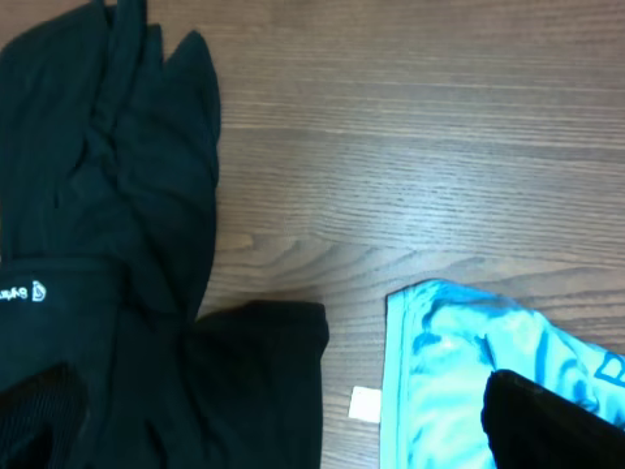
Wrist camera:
<question>How far away does pixel (422,90) sit from the point where this was shot?
A) 1576 millimeters B) 740 millimeters C) 347 millimeters</question>
<answer>C) 347 millimeters</answer>
<question>What's the depth of pixel (237,431) in this frame?
A) 704 millimeters B) 335 millimeters</question>
<answer>B) 335 millimeters</answer>
<question>Please tell me the depth of pixel (54,76) as seen from the camera.
A) 101 millimeters B) 332 millimeters C) 183 millimeters</question>
<answer>B) 332 millimeters</answer>
